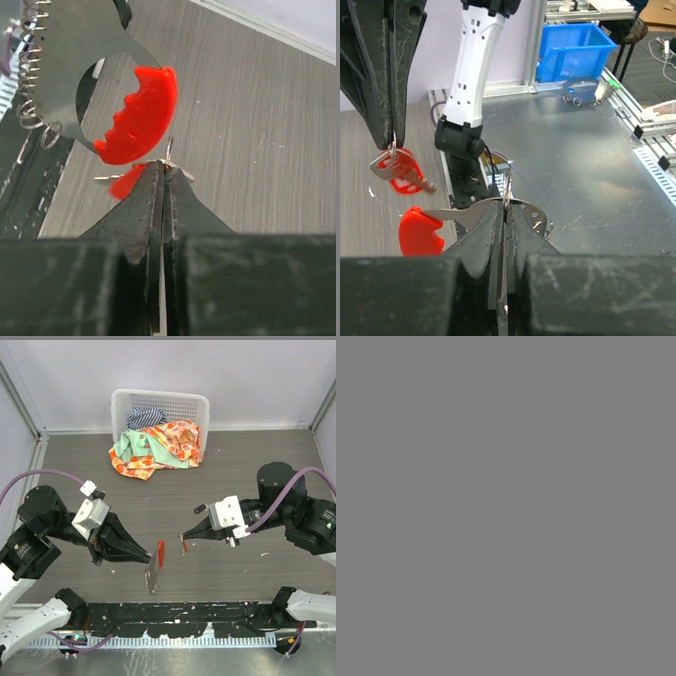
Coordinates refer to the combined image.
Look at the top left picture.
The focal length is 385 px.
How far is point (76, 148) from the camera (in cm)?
54.3
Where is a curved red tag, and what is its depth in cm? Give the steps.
Location: (139, 114)
Endpoints: (123, 107), (165, 130)
Span in pixels = sqrt((165 - 123)**2 + (130 - 107)**2) = 48 px
True span ~ 2.3 cm
Distance from the camera = focal length * true span / span in pixels = 385 * 2.3 / 48 = 18.4 cm
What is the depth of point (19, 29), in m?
0.591
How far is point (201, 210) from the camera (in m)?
0.097
